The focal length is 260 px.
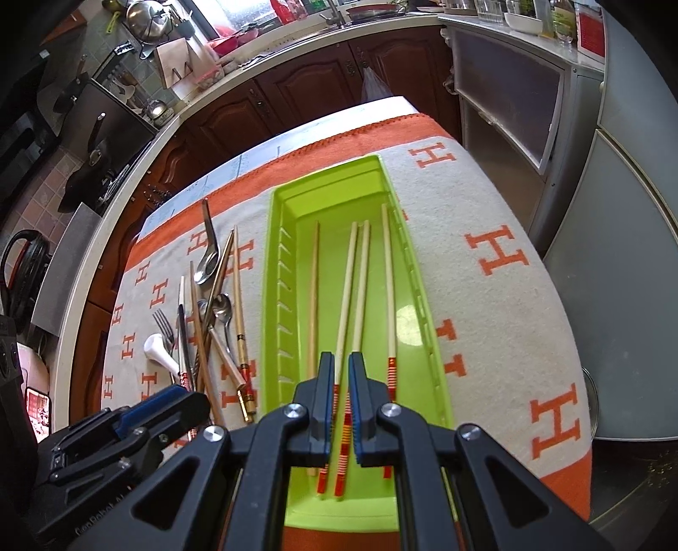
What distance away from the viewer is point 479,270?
0.635 feet

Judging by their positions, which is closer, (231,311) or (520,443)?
(520,443)

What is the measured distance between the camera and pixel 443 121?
0.872 m

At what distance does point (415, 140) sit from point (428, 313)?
0.850 feet

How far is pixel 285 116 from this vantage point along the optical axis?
2.759 feet

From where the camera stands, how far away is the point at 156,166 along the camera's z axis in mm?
639

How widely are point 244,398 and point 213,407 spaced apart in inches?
1.53

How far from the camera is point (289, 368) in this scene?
0.195 metres

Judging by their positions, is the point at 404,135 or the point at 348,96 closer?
the point at 404,135

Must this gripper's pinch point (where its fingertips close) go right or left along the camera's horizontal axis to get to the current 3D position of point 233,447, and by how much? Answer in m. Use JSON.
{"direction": "left", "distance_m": 0.034}

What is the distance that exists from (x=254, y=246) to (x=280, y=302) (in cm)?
11.9

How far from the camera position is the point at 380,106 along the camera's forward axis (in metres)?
0.368

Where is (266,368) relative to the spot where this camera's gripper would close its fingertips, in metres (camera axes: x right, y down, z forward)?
(-0.052, 0.016, 0.041)

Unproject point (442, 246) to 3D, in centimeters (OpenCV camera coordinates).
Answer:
(9.1, -4.1, 21.4)

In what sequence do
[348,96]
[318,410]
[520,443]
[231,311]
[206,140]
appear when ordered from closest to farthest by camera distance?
1. [318,410]
2. [520,443]
3. [231,311]
4. [348,96]
5. [206,140]

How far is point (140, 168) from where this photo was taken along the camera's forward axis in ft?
1.832

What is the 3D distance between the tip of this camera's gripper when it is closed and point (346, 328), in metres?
0.078

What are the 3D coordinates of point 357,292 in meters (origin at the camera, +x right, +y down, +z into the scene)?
(0.015, 0.000, 0.215)

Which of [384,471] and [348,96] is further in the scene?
[348,96]

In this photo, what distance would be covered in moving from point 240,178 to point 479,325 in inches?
16.24

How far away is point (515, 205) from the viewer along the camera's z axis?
26.44 inches

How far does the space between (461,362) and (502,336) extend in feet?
0.125

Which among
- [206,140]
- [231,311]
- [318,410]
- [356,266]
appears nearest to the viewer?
[318,410]

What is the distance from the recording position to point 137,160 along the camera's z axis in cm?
60.1

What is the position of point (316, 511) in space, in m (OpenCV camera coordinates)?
(-0.017, 0.160, 0.139)

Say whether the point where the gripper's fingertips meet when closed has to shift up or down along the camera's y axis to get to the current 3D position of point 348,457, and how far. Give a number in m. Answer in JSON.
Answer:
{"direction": "down", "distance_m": 0.084}

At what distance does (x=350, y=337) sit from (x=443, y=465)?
145 millimetres
